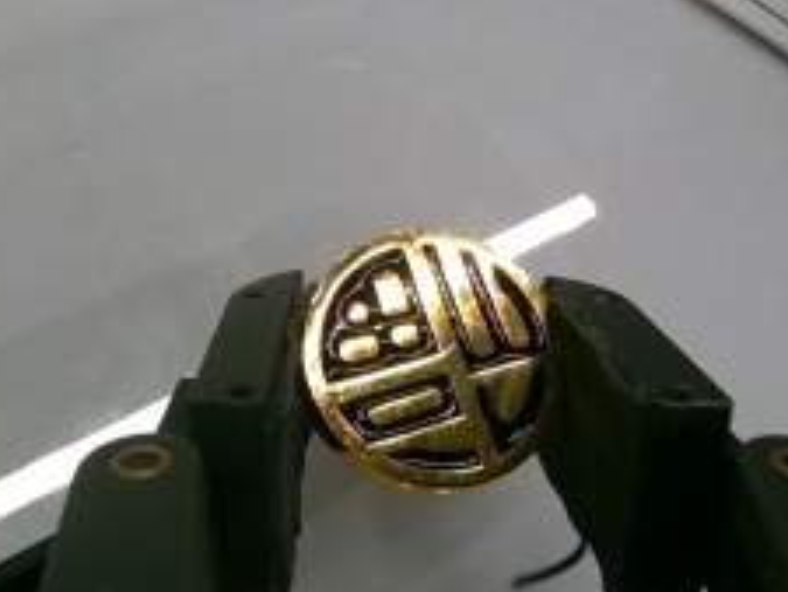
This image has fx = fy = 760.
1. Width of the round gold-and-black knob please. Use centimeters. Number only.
2.9
